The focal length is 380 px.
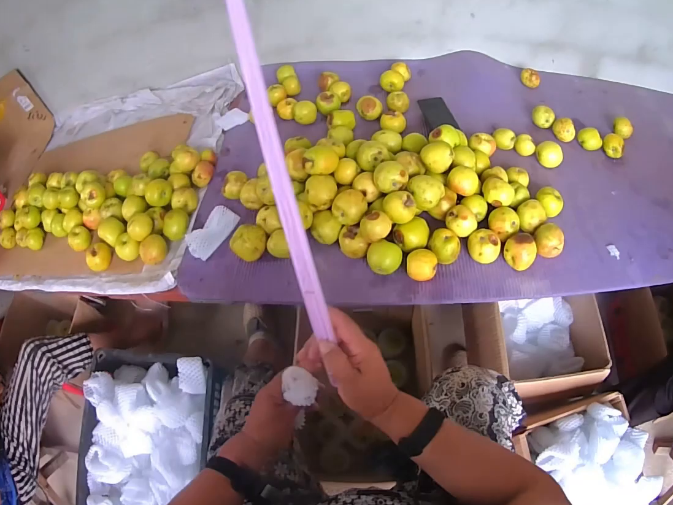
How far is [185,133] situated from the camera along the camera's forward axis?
40.31 inches

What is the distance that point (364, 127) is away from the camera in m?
0.922

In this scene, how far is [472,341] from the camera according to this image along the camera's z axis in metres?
0.835

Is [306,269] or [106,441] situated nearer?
[306,269]

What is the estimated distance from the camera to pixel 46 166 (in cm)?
101.5

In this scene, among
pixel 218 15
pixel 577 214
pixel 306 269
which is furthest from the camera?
pixel 218 15

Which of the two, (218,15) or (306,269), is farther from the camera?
(218,15)

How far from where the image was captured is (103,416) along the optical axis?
64.3 cm

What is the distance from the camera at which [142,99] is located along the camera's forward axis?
1.082 m

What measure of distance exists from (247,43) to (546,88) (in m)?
1.091

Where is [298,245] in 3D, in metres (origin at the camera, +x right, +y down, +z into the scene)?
(-0.036, -0.006, 0.357)

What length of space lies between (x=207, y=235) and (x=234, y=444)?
443 millimetres

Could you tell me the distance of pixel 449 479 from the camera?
36.2cm

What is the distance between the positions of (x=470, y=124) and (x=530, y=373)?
638mm

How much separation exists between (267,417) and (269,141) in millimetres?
337

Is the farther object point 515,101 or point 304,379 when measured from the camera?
point 515,101

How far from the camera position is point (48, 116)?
117.1 centimetres

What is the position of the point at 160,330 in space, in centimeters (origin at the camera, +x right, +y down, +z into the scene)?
(-54.6, 24.3, 106.3)

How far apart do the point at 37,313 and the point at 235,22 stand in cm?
124.0

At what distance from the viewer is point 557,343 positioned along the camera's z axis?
32.38 inches

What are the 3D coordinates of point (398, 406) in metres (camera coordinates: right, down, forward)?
(0.068, 0.170, 0.389)

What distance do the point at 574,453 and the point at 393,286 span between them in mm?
494

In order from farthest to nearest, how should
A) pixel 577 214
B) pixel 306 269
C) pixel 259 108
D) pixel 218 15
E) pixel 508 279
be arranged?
pixel 218 15, pixel 577 214, pixel 508 279, pixel 306 269, pixel 259 108
